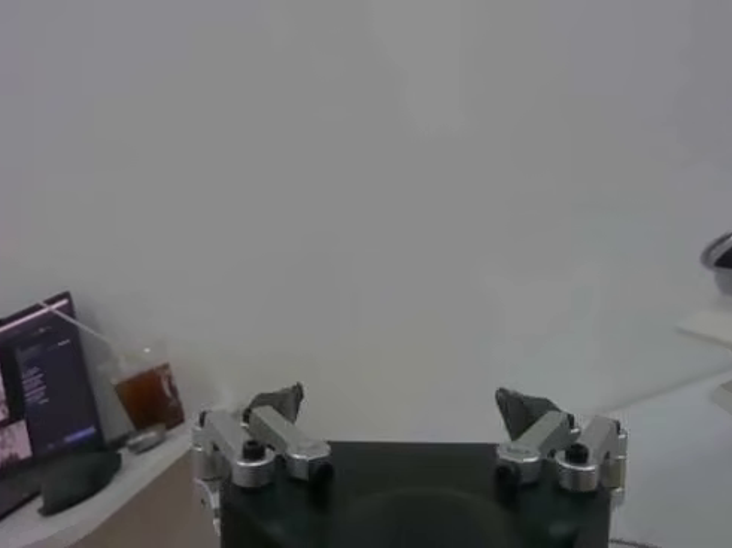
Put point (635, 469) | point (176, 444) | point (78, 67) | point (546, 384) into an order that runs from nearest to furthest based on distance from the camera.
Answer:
1. point (635, 469)
2. point (176, 444)
3. point (546, 384)
4. point (78, 67)

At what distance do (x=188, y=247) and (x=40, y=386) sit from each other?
32.5cm

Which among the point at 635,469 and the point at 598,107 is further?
the point at 598,107

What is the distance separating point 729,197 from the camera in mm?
605

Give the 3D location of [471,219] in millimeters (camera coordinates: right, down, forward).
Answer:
(145, -74, 667)

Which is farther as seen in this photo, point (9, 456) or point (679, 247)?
point (9, 456)

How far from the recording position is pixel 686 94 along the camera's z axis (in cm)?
60.0

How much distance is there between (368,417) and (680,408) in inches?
16.14

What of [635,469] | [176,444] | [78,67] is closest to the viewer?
[635,469]

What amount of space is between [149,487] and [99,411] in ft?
0.460

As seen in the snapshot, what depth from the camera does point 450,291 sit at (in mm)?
683

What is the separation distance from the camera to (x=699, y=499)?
0.439 meters

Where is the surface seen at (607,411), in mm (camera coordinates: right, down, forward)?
(329, 187, 652)

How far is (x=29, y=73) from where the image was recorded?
0.754 meters

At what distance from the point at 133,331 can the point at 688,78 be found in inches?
33.58

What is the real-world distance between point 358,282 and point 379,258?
0.046m

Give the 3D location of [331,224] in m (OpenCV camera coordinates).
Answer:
(-0.048, -0.071, 0.701)

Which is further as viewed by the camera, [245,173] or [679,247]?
[245,173]

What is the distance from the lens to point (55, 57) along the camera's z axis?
0.744 meters

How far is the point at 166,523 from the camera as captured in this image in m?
0.771

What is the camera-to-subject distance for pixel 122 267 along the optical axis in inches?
29.99

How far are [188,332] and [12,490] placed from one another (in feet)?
0.973

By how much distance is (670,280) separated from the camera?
2.073 ft
